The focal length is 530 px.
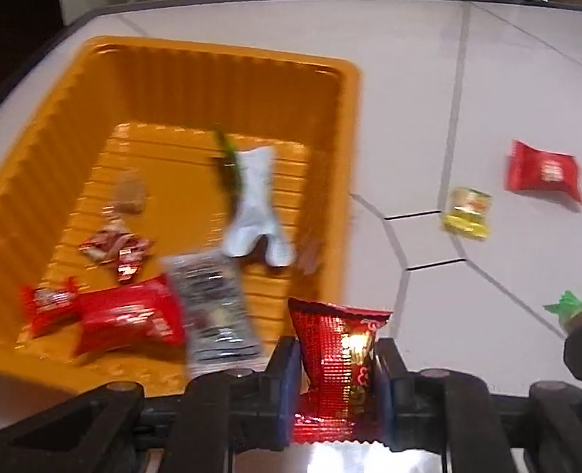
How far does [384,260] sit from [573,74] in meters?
0.38

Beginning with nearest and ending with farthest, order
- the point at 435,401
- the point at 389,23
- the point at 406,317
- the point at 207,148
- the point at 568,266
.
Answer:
the point at 435,401
the point at 406,317
the point at 568,266
the point at 207,148
the point at 389,23

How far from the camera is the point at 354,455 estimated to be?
27.1cm

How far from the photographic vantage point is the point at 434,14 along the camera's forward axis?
58.9 cm

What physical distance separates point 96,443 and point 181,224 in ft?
0.95

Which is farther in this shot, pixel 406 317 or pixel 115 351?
pixel 406 317

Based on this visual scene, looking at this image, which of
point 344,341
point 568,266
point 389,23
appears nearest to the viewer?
point 344,341

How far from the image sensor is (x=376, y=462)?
0.27m

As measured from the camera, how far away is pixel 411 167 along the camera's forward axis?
0.41 m

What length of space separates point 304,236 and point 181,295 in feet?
0.28

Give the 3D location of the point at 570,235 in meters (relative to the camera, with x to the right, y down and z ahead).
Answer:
(0.221, 0.000, 0.380)

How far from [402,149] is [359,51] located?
0.15m

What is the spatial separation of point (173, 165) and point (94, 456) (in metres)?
0.34

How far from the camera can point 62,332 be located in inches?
11.88

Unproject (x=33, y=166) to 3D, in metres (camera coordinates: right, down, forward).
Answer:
(-0.167, -0.044, 0.314)

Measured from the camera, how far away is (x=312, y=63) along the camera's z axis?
378 millimetres

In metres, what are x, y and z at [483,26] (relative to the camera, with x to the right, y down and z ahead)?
(0.232, -0.257, 0.583)

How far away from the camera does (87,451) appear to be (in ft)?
0.24

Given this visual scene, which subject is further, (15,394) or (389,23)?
(389,23)

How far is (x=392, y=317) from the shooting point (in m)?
0.33

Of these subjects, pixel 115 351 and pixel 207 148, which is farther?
pixel 207 148

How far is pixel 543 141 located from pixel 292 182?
0.808ft

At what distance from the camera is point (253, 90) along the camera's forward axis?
1.291 feet
